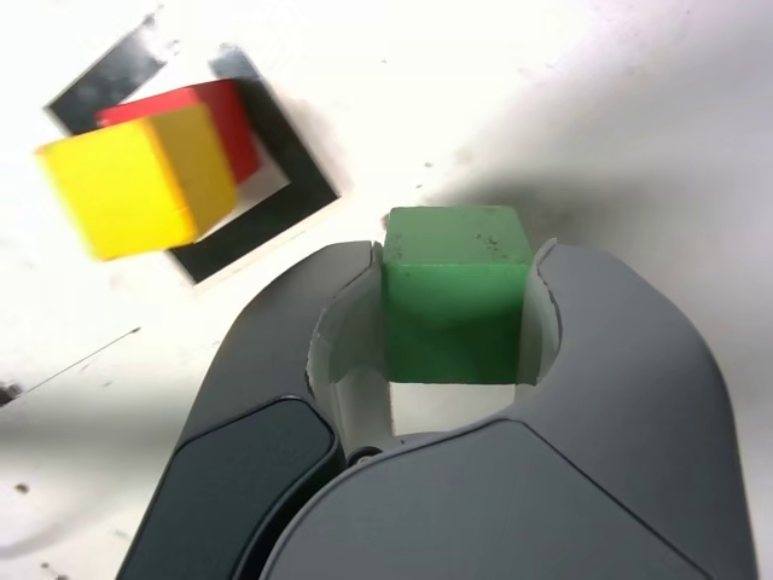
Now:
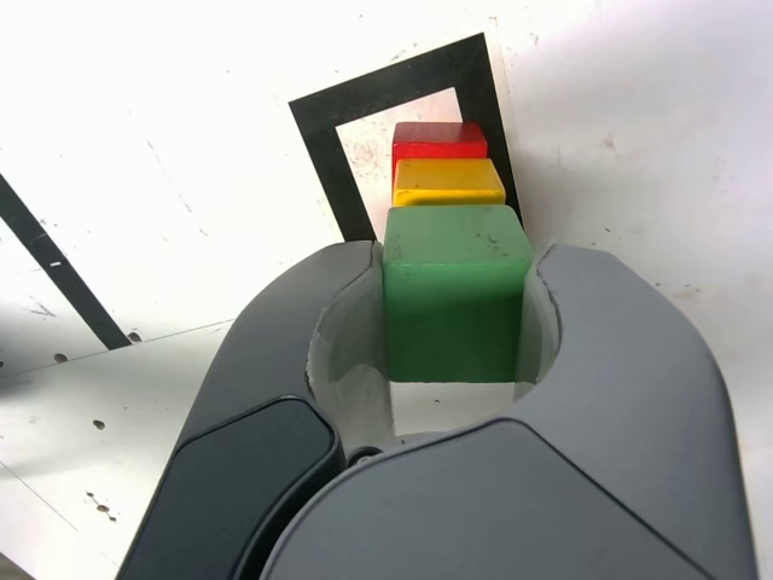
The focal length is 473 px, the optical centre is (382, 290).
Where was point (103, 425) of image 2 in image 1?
[27, 489]
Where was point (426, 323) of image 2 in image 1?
moved
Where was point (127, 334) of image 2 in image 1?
[8, 387]
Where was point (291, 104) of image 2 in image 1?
[50, 109]
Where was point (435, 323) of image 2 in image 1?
moved
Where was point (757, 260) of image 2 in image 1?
[627, 159]
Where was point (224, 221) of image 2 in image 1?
[43, 249]
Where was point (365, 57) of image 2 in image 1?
[95, 38]
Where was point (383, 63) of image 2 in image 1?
[114, 40]
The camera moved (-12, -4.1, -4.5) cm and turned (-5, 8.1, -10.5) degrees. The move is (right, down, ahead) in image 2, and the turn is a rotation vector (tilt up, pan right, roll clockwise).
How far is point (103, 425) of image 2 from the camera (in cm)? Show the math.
In image 1: (27, 489)
Lens distortion: small
With the camera's turn undone = (27, 489) rotated by (5, -8.1, 10.5) degrees = (-109, 385)
Disparity in x = -109 − 103 = -212 px
Pixels from centre = -109 − 382 = -491 px
Depth = (focal length × move right − pixels from centre × move ahead) / disparity = (473 × (-12) − (-491) × (-4.5)) / (-212) = (-5676 − 2209.5) / (-212) = -7885.5 / (-212) = 37.2 cm
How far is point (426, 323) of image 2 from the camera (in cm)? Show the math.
In image 1: it moved, so can't triangulate
Depth by eye ≈ 11.9 cm
